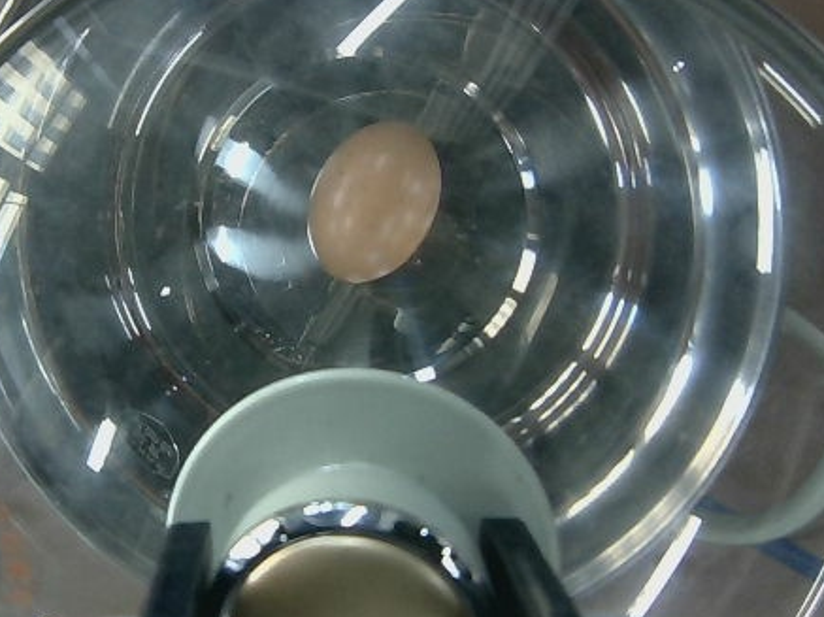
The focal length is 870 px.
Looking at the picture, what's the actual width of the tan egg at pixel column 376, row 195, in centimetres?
Somewhere near 4 cm.
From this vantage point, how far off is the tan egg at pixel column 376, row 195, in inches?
Looks like 12 in.
